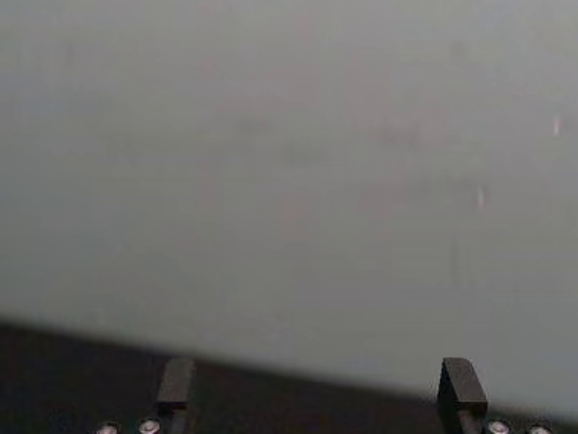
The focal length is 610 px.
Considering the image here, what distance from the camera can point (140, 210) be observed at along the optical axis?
0.427m

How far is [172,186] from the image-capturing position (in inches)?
16.39

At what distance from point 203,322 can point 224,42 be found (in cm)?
20.5

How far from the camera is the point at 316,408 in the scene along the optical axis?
0.413 m

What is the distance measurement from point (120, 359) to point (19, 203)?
136mm

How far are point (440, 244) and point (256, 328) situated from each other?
0.483ft

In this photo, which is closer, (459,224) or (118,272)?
(459,224)

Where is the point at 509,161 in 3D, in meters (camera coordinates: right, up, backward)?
(0.136, 0.034, -0.370)

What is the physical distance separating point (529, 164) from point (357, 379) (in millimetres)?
196

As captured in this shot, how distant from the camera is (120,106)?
401 millimetres

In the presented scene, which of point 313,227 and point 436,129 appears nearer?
point 436,129

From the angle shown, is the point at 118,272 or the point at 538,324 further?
the point at 118,272

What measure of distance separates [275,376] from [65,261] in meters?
0.178

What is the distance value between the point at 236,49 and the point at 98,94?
10.1cm

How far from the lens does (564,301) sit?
0.399m

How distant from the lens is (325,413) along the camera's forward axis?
40.9cm

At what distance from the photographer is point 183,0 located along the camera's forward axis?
0.367 metres

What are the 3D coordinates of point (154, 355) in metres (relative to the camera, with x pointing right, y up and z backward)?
(-0.099, -0.101, -0.447)

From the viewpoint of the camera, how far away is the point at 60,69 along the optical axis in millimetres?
398

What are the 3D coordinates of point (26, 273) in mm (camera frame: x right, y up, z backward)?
(-201, -43, -465)

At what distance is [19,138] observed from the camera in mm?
423

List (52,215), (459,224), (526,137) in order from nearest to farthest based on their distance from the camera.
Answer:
(526,137) < (459,224) < (52,215)

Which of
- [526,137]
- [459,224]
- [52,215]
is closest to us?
[526,137]
